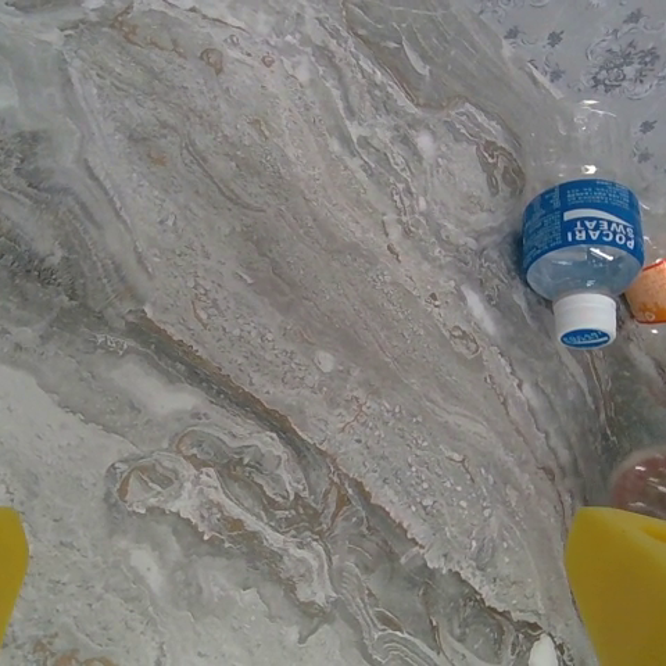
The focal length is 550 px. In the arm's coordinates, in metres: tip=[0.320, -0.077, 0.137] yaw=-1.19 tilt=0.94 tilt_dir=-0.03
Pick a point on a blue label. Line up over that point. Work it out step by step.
Blue label: at (590, 211)
Going straight down, the gripper lands at: (130, 548)
Offset right in the image ~ 0.218 m
Offset up in the image ~ 0.174 m
Image right, in the arm's axes = (cos(yaw), sin(yaw)) = (cos(-1.19), sin(-1.19)) = (0.372, -0.928)
Image up, in the arm's axes = (-sin(yaw), cos(yaw)) = (0.928, 0.372)
Move = offset right * image right + offset up * image up = 0.218 * (0.372, -0.928) + 0.174 * (0.928, 0.372) = (0.243, -0.138) m
Target = tip + move = (0.320, -0.077) + (0.243, -0.138) = (0.563, -0.215) m
Distance to move = sqrt(0.243**2 + (-0.138)**2) = 0.279 m
Lined up to begin with (within 0.02 m)? 0.279 >= 0.02, so no
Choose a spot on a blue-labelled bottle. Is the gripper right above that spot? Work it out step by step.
Blue-labelled bottle: at (583, 239)
Going straight down, the gripper lands at: (130, 548)
Offset right in the image ~ 0.214 m
Offset up in the image ~ 0.158 m
Image right, in the arm's axes = (cos(yaw), sin(yaw)) = (cos(-1.19), sin(-1.19)) = (0.372, -0.928)
Image up, in the arm's axes = (-sin(yaw), cos(yaw)) = (0.928, 0.372)
Move = offset right * image right + offset up * image up = 0.214 * (0.372, -0.928) + 0.158 * (0.928, 0.372) = (0.226, -0.140) m
Target = tip + move = (0.320, -0.077) + (0.226, -0.140) = (0.546, -0.217) m
Distance to move = sqrt(0.226**2 + (-0.140)**2) = 0.266 m
Lined up (within 0.02 m)? 0.266 >= 0.02, so no
